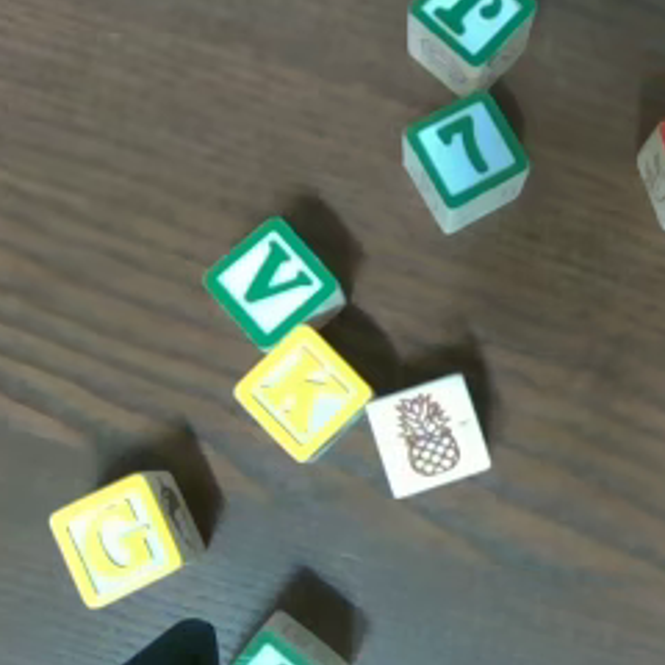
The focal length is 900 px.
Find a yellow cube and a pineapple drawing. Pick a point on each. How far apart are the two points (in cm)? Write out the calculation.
Yellow cube: at (300, 392), depth ≈ 26.4 cm
Pineapple drawing: at (430, 439), depth ≈ 26.4 cm
Difference in the image plane ≈ 4.1 cm
Depth difference = 26.4 - 26.4 = 0.0 cm
Distance = √(difference in the image plane² + depth difference²) = √(4.1² + 0.0²) = 4.1 cm
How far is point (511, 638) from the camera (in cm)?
28.9
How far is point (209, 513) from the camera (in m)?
0.289
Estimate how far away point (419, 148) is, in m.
0.275
